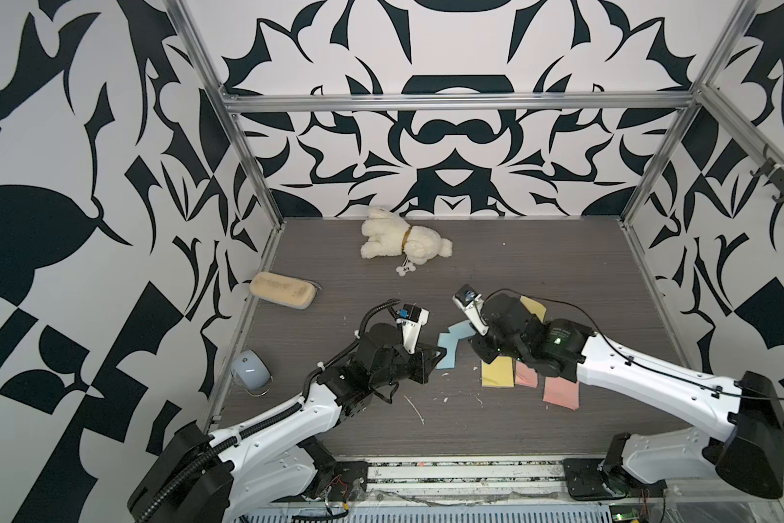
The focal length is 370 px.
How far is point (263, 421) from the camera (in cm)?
48.2
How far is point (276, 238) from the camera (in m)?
1.22
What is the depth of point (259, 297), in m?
1.03
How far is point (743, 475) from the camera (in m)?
0.43
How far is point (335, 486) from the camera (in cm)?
74.1
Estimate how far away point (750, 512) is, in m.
0.72
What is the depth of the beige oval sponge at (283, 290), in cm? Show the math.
Edges: (250, 280), (316, 299)
Actual span ≈ 18.9 cm
Span in pixels = √((316 - 250)² + (299 - 280)²) = 69 px
Depth = focal length × actual span / span in pixels = 370 × 18.9 / 69 = 101.3 cm
